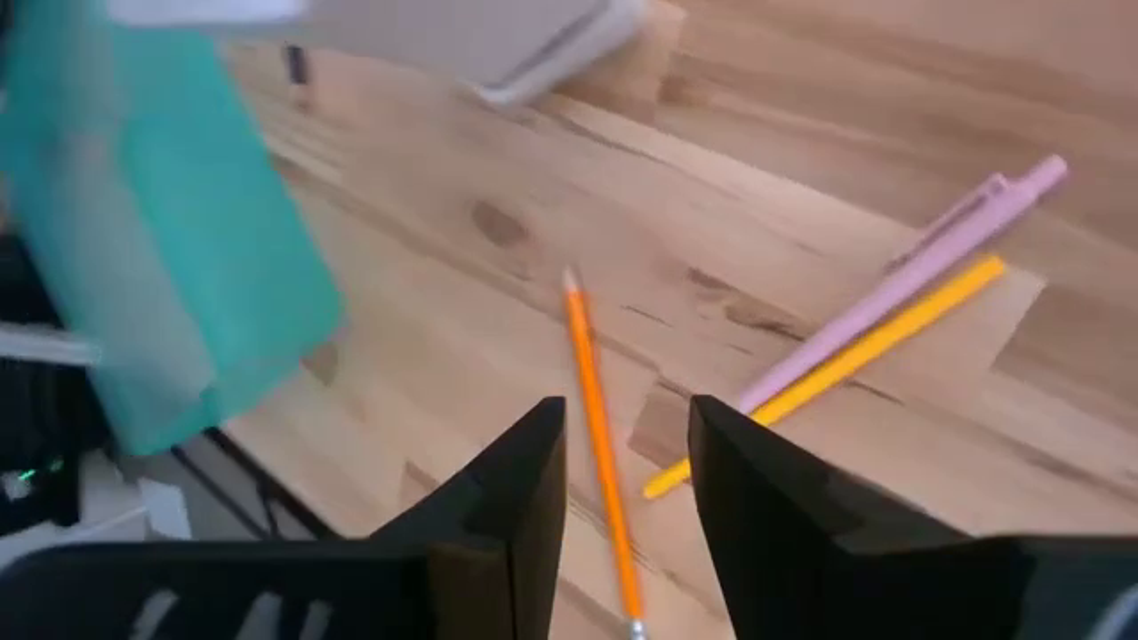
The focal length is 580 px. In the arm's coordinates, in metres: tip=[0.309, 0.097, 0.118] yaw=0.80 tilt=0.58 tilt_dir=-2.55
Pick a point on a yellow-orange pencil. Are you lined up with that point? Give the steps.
Yellow-orange pencil: pixel (575, 296)
Where the gripper would land: (794, 301)
Gap right in the picture ≈ -0.093 m
Gap up in the picture ≈ -0.007 m
Picture right, in the arm's axes = (cos(yaw), sin(yaw)) = (cos(0.80), sin(0.80)) = (0.697, 0.717)
Picture up, in the arm's axes = (-sin(yaw), cos(yaw)) = (-0.717, 0.697)
Move = gap right × picture right + gap up × picture up = -0.093 × (0.697, 0.717) + (-0.007) × (-0.717, 0.697) = (-0.060, -0.072) m
Target = tip + move = (0.309, 0.097) + (-0.060, -0.072) = (0.249, 0.025) m
Distance to move = √((-0.060)² + (-0.072)²) = 0.094 m
Lined up (within 0.02 m)? 0.094 ≥ 0.02, so no
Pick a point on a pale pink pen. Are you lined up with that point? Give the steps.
Pale pink pen: pixel (1001, 201)
Where the gripper would land: (794, 301)
Gap right in the picture ≈ 0.058 m
Gap up in the picture ≈ 0.038 m
Picture right, in the arm's axes = (cos(yaw), sin(yaw)) = (cos(0.80), sin(0.80)) = (0.697, 0.717)
Picture up, in the arm's axes = (-sin(yaw), cos(yaw)) = (-0.717, 0.697)
Move = gap right × picture right + gap up × picture up = 0.058 × (0.697, 0.717) + 0.038 × (-0.717, 0.697) = (0.013, 0.068) m
Target = tip + move = (0.309, 0.097) + (0.013, 0.068) = (0.322, 0.165) m
Distance to move = √(0.013² + 0.068²) = 0.069 m
Lined up (within 0.02 m)? 0.069 ≥ 0.02, so no
